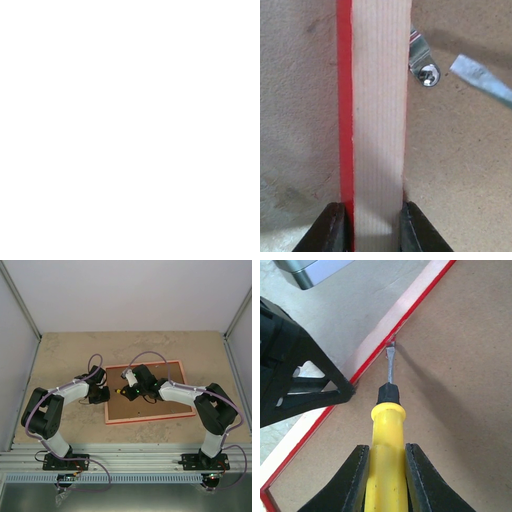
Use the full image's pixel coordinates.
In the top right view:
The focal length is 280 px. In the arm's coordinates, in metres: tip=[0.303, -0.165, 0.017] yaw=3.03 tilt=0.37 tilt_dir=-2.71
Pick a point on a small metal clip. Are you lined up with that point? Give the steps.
Small metal clip: pixel (423, 67)
Where the gripper would land: (372, 218)
Gap right in the picture ≈ 0.019 m
Gap up in the picture ≈ 0.050 m
Picture right, in the arm's axes = (cos(yaw), sin(yaw)) = (cos(3.03), sin(3.03)) = (-0.994, 0.111)
Picture up, in the arm's axes = (-sin(yaw), cos(yaw)) = (-0.111, -0.994)
Move = gap right × picture right + gap up × picture up = 0.019 × (-0.994, 0.111) + 0.050 × (-0.111, -0.994) = (-0.024, -0.048) m
Target = tip + move = (0.303, -0.165) + (-0.024, -0.048) = (0.279, -0.213) m
Length of the move = √((-0.024)² + (-0.048)²) = 0.054 m
Lined up (within 0.02 m)? 0.054 ≥ 0.02, so no
